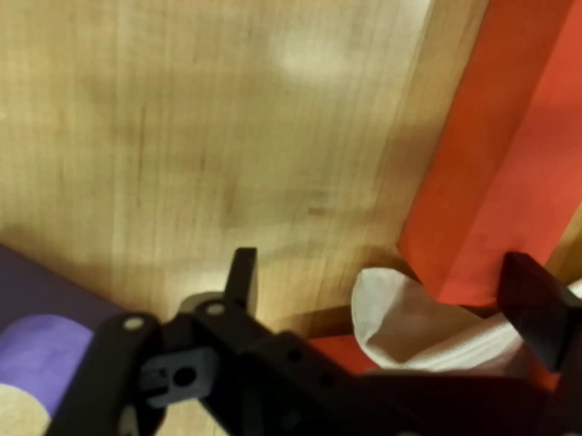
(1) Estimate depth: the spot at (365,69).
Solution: ~15 centimetres
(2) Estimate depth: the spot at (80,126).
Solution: ~14 centimetres
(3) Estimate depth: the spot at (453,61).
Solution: ~16 centimetres
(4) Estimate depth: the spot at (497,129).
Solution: ~14 centimetres
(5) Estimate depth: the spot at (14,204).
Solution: ~15 centimetres
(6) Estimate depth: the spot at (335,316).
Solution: ~20 centimetres
